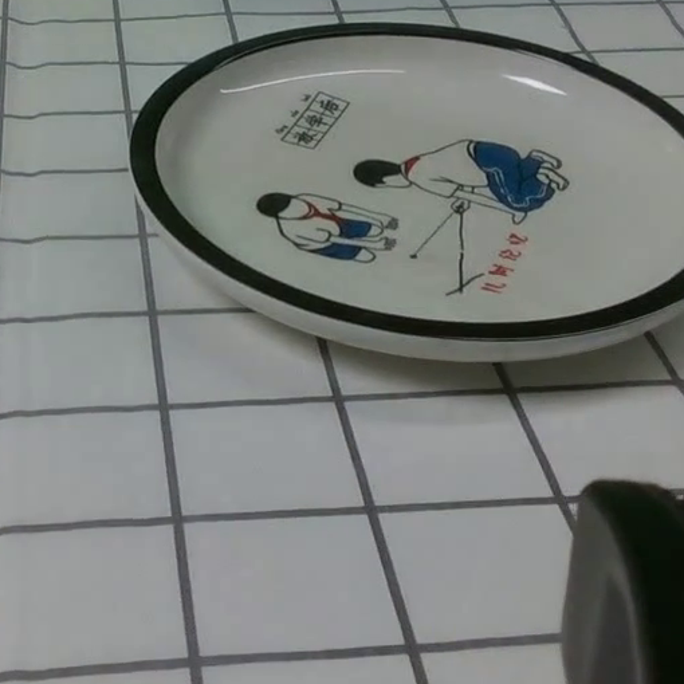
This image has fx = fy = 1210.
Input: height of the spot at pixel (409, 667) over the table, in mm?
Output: 0
